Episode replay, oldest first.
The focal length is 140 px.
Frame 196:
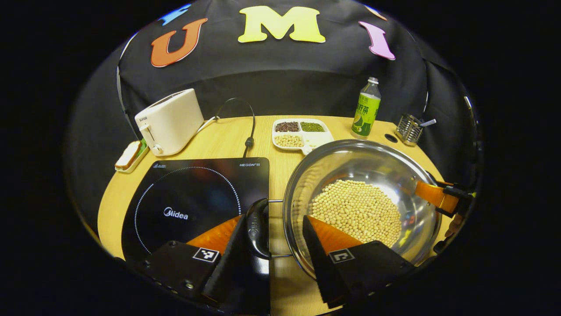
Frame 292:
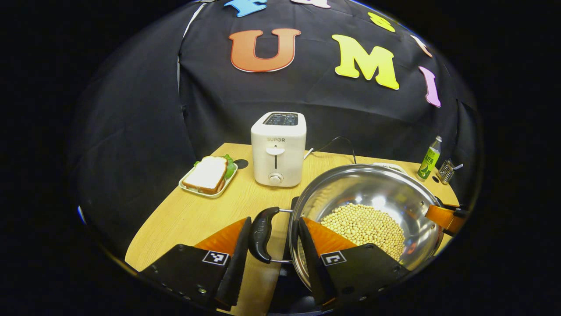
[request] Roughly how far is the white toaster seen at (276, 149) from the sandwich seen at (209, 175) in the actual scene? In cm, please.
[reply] 17.8 centimeters
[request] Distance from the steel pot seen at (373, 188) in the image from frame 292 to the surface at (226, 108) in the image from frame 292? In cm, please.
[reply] 60.8 centimeters
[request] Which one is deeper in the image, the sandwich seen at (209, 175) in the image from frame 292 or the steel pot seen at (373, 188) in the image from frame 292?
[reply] The sandwich
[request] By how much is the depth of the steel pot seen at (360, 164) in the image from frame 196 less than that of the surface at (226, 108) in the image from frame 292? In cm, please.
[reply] 32.7 centimeters
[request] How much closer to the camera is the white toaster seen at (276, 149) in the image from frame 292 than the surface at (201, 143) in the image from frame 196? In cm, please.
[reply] 7.5 centimeters
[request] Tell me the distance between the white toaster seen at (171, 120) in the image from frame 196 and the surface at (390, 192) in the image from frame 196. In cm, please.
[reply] 50.4 centimeters
